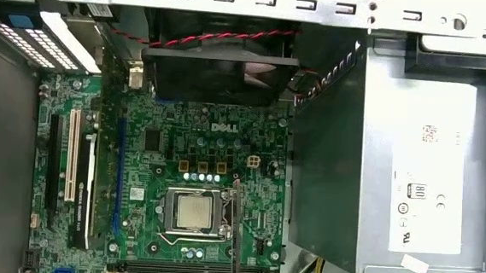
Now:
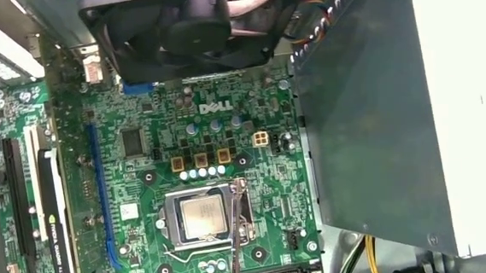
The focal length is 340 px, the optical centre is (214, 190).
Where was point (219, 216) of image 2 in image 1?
[206, 214]
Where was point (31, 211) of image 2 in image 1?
[61, 175]
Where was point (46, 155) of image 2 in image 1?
[87, 137]
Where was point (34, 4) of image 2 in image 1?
[108, 31]
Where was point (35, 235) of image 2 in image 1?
[59, 194]
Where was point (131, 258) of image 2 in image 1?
[129, 230]
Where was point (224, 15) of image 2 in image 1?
[240, 73]
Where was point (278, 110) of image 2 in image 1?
[273, 142]
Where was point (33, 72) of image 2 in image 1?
[89, 68]
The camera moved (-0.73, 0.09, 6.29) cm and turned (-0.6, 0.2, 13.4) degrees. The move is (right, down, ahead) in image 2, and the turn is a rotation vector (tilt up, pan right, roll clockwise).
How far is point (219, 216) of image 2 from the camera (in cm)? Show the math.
Same point in image 1: (206, 214)
Lens distortion: small
Corrected for the turn = (206, 214) rotated by (0.6, -0.2, -13.4) degrees = (210, 212)
Parallax in x = 210 - 219 = -9 px, too small to triangulate
Estimated depth ≈ 26.4 cm
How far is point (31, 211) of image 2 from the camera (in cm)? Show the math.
Same point in image 1: (61, 175)
Lens distortion: small
Corrected for the turn = (61, 175) rotated by (0.6, -0.2, -13.4) degrees = (60, 208)
Parallax in x = 60 - 31 = 29 px
Pixels from centre = 60 - 214 = -154 px
Depth = (focal length × move right - pixels from centre × move ahead) / parallax = (340 × (-0.73) - (-154) × 6.29) / 29 = (-248.2 - (-968.66)) / 29 = 720.46 / 29 = 24.8 cm
